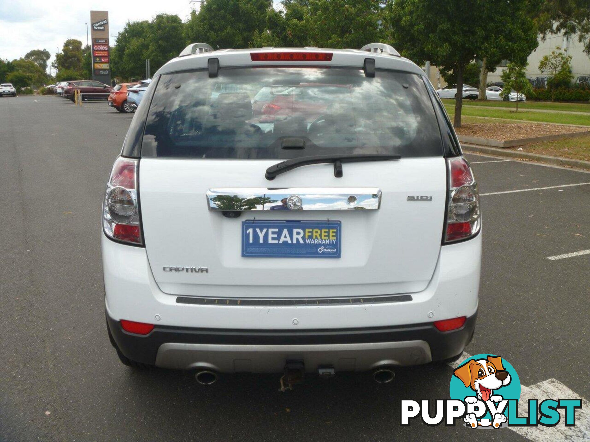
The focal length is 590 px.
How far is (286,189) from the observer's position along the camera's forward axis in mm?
2592

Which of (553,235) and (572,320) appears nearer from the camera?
(572,320)

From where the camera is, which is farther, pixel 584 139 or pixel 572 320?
pixel 584 139

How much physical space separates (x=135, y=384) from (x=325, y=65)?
208 centimetres

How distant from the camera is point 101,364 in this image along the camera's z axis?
3.65 metres

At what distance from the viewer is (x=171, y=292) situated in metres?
2.68

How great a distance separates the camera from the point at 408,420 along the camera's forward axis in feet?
10.0

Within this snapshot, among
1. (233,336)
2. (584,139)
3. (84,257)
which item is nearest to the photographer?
(233,336)

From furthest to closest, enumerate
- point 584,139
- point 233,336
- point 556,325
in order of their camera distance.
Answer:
point 584,139, point 556,325, point 233,336

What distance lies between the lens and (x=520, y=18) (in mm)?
16047

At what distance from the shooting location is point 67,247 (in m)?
6.21

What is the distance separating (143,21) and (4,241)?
233 ft

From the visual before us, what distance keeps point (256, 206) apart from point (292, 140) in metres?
0.37

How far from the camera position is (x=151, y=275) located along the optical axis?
2684mm

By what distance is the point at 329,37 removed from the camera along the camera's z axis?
26016 mm

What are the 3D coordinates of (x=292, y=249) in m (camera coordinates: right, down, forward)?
(-0.01, 0.13, 2.64)

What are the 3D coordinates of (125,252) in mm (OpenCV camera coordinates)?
(-778, 147, 2721)

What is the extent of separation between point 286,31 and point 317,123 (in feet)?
123

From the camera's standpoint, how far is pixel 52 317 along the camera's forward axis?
14.3ft

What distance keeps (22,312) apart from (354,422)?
9.11ft

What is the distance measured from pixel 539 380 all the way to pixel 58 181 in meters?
9.05

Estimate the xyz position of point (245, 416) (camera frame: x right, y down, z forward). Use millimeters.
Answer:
(-258, 1018, 3074)
